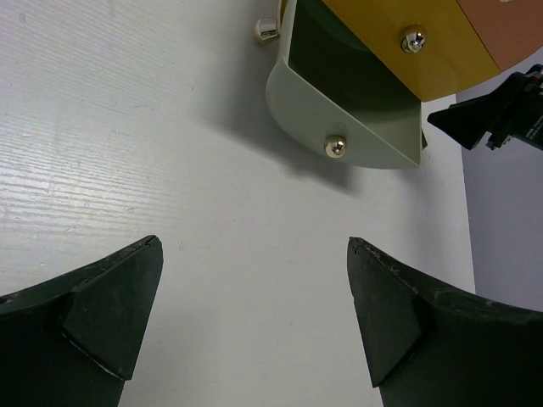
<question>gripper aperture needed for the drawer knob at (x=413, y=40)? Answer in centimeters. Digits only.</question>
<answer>1.9</answer>
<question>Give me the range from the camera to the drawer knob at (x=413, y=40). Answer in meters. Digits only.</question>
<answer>0.291</answer>
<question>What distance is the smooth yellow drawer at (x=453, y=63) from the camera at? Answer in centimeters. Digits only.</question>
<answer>32.4</answer>
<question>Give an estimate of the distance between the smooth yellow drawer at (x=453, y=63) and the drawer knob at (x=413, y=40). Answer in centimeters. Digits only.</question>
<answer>6.4</answer>
